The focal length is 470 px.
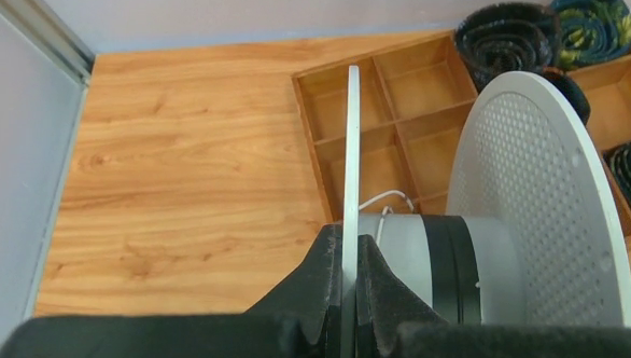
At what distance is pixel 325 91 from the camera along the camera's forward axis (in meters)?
0.523

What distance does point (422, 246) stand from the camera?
0.165 metres

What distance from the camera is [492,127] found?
181 mm

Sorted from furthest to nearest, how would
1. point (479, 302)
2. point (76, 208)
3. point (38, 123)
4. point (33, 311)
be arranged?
point (38, 123) > point (76, 208) > point (33, 311) > point (479, 302)

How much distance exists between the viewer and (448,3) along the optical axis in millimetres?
512

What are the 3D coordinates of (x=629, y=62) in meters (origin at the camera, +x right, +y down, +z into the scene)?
(0.314, -0.117, 0.438)

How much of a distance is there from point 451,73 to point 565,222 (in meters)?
0.413

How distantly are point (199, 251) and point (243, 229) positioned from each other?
0.050 metres

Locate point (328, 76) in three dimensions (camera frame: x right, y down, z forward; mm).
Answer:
(15, -110, 503)

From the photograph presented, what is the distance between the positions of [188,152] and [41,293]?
207 millimetres

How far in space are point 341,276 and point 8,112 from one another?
0.547 meters

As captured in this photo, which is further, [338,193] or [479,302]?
[338,193]

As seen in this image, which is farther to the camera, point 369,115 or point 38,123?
point 38,123

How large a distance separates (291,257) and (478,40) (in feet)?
0.968

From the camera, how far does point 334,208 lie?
0.443m

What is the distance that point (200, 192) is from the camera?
0.511 m

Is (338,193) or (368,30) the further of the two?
(368,30)

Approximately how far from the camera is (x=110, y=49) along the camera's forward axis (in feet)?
2.021

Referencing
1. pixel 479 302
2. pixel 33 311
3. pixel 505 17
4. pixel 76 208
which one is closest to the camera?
pixel 479 302

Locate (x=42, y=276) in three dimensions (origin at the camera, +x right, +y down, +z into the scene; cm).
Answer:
(-29.0, 10.4, 51.5)

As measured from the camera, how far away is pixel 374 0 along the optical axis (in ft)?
1.697

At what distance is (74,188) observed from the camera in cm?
54.0

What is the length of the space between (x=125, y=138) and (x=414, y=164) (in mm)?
332
